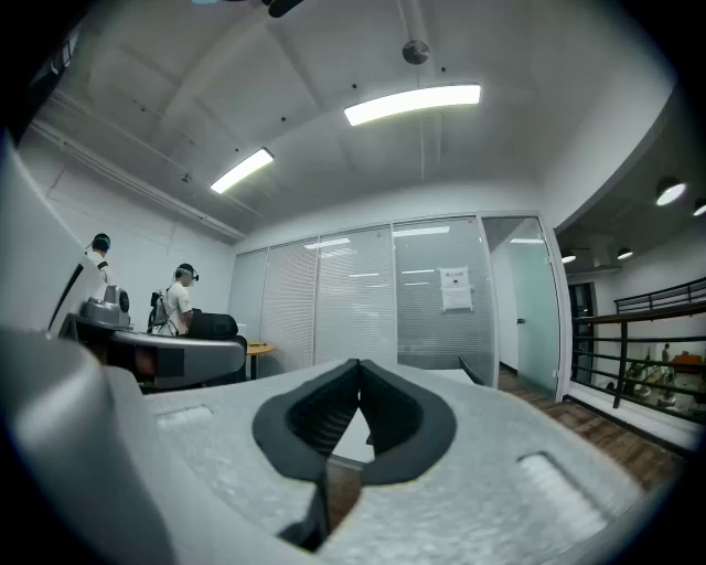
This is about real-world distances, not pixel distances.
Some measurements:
| straight-line distance pixel [491, 285] to pixel [407, 167] | 209 centimeters |
| pixel [314, 159] distance to camera | 243 centimeters |
| pixel [491, 285] distance from viewpoint | 160 centimeters |
| camera depth of pixel [324, 169] | 262 centimeters |
